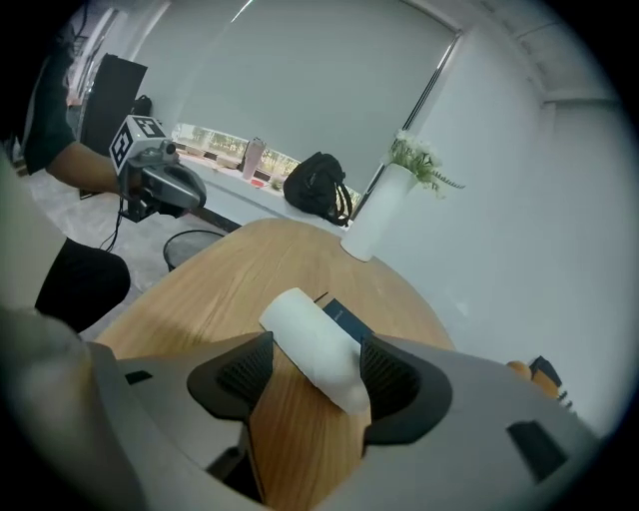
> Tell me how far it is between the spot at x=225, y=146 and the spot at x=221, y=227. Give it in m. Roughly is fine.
Estimated: 0.70 m.
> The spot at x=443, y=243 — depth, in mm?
The spot at x=443, y=243 sits about 848 mm away.
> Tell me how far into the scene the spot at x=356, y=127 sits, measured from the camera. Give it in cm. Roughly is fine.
The camera is 79 cm from the spot at x=356, y=127.
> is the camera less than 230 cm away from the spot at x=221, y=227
Yes.
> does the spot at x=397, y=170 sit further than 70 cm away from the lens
No.
